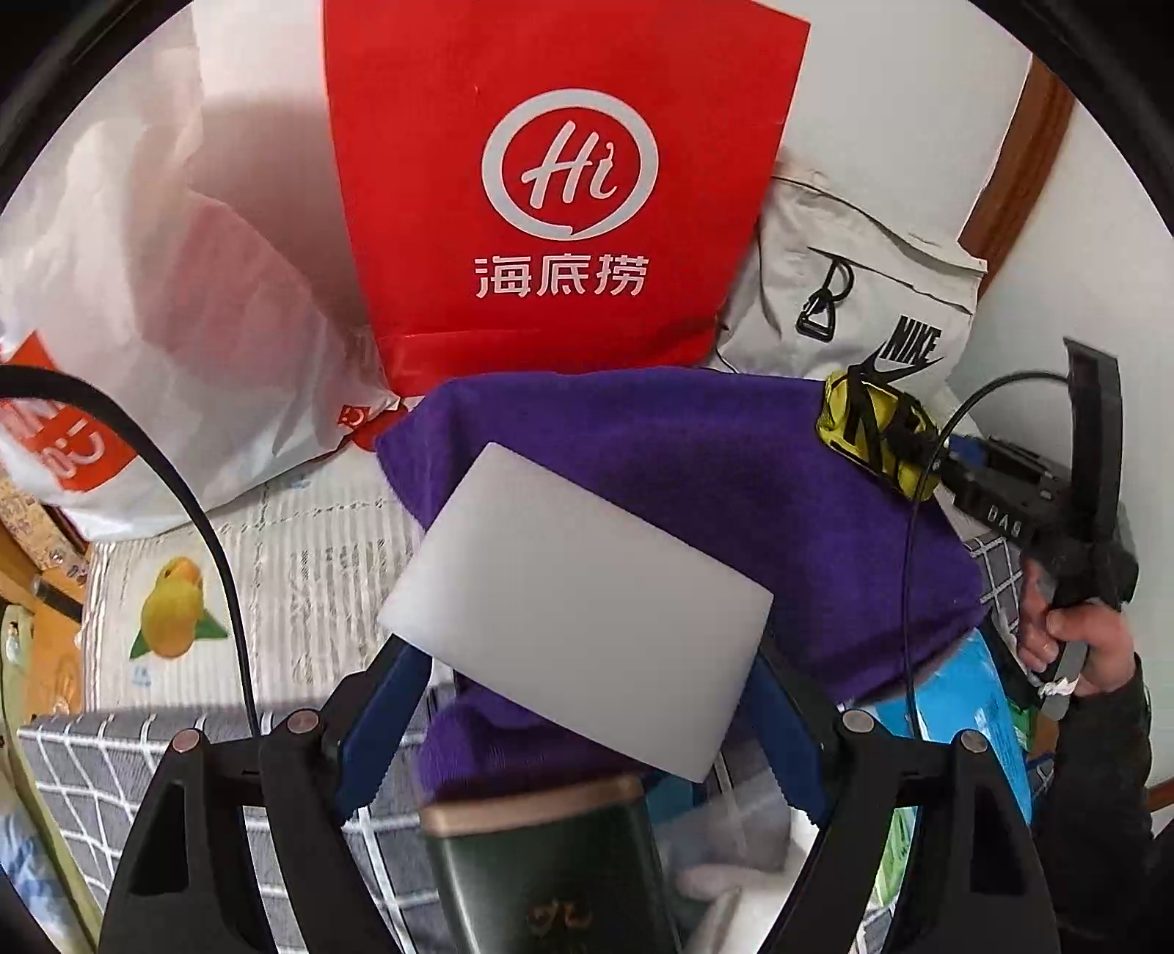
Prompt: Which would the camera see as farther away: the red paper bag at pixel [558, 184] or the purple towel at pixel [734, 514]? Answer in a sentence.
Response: Looking at the red paper bag at pixel [558, 184] and the purple towel at pixel [734, 514], the one further back is the purple towel.

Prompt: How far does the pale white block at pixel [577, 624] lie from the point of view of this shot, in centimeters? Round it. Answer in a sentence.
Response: The pale white block at pixel [577, 624] sits 9 cm from the camera.

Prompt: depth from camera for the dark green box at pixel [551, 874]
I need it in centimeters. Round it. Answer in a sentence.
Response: In this image, the depth of the dark green box at pixel [551, 874] is roughly 11 cm.

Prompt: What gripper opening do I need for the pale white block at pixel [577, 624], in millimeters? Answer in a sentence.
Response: A gripper closing on the pale white block at pixel [577, 624] needs an opening of about 48 mm.

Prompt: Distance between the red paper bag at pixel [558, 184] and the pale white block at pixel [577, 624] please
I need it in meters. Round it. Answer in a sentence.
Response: The distance separating the red paper bag at pixel [558, 184] and the pale white block at pixel [577, 624] is roughly 0.20 m.

